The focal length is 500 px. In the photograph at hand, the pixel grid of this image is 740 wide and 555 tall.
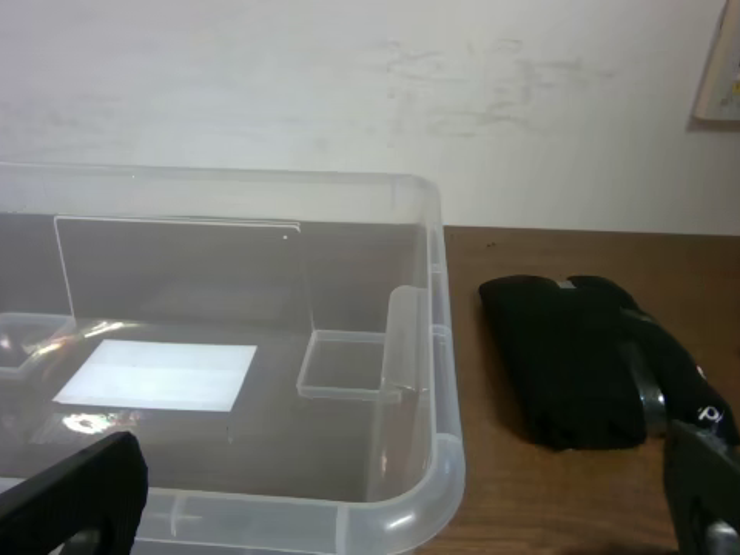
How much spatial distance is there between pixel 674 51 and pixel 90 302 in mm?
626

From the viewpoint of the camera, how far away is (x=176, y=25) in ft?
1.768

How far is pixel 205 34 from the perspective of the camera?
0.542 meters

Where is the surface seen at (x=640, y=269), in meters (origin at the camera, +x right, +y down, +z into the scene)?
(0.296, -0.009, 0.537)

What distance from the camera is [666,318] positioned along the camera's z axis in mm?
451

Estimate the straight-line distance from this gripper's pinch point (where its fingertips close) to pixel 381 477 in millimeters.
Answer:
212

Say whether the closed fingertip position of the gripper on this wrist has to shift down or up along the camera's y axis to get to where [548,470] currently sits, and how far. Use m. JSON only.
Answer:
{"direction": "down", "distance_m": 0.084}

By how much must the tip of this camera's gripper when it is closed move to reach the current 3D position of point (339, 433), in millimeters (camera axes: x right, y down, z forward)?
(-22, 67, 230)

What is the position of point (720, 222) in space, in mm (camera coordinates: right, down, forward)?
(442, -69, 614)

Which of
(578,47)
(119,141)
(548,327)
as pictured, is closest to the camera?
(548,327)

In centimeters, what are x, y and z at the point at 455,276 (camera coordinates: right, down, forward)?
(8.9, -0.1, 51.7)

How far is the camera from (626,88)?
0.543 meters

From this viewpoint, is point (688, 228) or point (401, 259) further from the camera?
point (688, 228)

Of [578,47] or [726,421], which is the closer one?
[726,421]

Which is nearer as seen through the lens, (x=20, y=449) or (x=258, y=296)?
(x=20, y=449)

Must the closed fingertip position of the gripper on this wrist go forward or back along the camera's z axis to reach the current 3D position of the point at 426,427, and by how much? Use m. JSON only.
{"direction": "forward", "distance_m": 0.063}

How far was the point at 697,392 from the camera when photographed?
0.986ft

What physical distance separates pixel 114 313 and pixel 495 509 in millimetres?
333

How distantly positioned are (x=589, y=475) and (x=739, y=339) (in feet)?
0.769

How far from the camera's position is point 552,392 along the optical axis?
12.18 inches

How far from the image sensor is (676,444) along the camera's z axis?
0.275 ft

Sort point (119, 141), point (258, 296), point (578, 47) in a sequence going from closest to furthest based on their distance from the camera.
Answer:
point (258, 296)
point (578, 47)
point (119, 141)

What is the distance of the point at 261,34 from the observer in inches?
21.20

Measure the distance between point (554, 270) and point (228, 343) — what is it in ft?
1.117

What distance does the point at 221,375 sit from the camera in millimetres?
371

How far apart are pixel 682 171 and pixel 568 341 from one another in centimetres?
37.6

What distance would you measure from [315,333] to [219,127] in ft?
1.022
